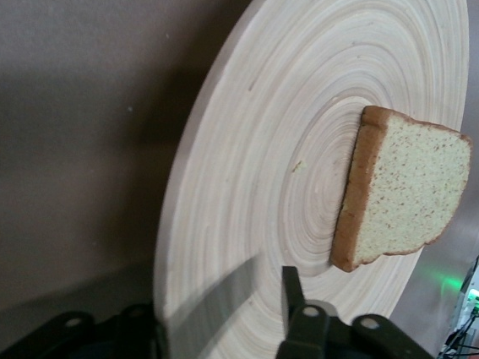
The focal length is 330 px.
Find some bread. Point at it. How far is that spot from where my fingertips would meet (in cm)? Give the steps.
Where the fingertips would meet: at (236, 283), depth ≈ 16.4 cm
Bread: at (410, 164), depth ≈ 23.7 cm
Forward = object depth - fingertip depth = 23.7 - 16.4 = 7.3 cm
Right of the fingertips ≈ 12.3 cm
Down from the fingertips ≈ -5.9 cm
Total distance = √(forward² + right² + down²) = √(7.3² + 12.3² + (-5.9)²) = 15.5 cm
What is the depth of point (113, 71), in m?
0.110
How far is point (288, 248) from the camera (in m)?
0.196
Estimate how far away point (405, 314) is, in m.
0.535
